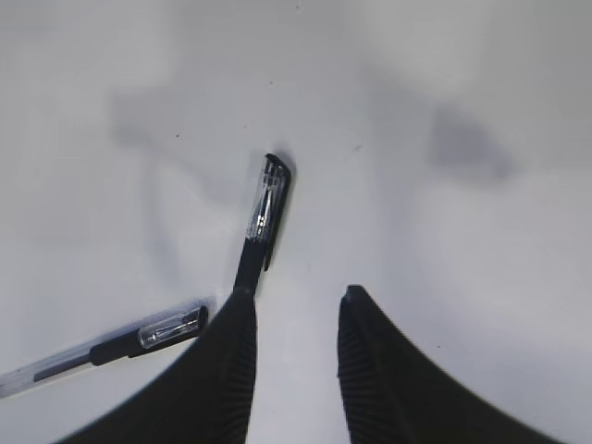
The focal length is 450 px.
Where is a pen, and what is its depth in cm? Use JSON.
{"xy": [274, 179], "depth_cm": 19.0}
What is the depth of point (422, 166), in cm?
18.1
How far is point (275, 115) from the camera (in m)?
0.193
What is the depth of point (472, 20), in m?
0.169
